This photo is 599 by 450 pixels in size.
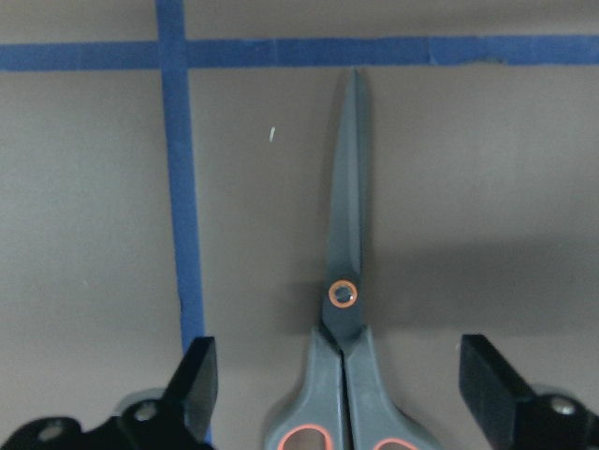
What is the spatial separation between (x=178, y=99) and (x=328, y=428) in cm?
14.3

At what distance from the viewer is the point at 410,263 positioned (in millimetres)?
174

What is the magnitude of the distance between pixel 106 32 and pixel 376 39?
0.103 m

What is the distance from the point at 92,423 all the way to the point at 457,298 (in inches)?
6.64

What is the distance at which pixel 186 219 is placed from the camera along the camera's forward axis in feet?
0.574

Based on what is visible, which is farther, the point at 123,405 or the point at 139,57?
the point at 123,405

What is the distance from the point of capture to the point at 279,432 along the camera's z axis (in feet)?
0.582

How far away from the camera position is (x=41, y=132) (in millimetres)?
172

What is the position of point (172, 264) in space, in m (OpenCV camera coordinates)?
(-0.054, 0.017, 0.179)

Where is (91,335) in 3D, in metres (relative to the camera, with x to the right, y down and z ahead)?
(-0.091, 0.048, 0.186)

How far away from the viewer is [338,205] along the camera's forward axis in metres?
0.168

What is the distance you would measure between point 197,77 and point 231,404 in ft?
0.448

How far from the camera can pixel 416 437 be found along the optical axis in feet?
0.578

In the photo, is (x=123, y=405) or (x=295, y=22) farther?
(x=123, y=405)

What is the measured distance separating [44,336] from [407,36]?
7.59 inches

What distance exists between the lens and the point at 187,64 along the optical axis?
0.541 feet

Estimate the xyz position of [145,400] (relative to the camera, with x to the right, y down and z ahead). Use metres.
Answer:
(-0.037, 0.041, 0.101)

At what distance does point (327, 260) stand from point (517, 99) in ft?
0.308

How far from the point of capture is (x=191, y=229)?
0.176m

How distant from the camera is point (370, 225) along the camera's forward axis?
172 millimetres

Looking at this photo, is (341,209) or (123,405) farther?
(123,405)
